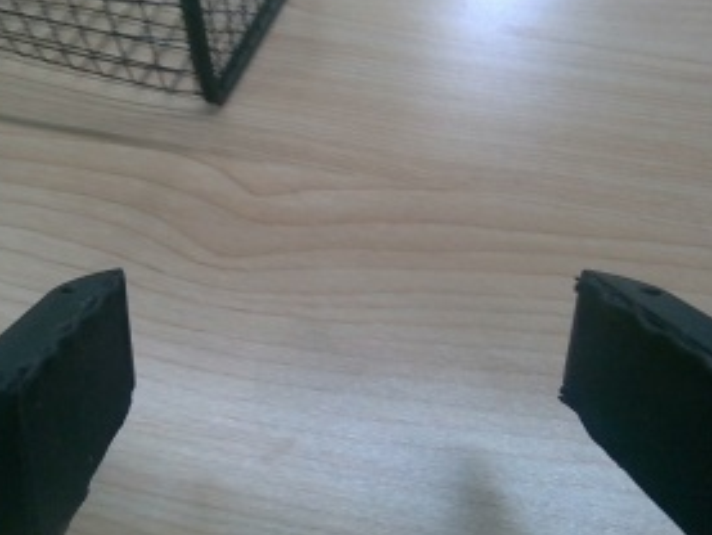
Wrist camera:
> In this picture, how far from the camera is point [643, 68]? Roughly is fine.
0.22 m.
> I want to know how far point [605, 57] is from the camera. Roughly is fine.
0.22 m.
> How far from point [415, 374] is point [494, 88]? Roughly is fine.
0.12 m.
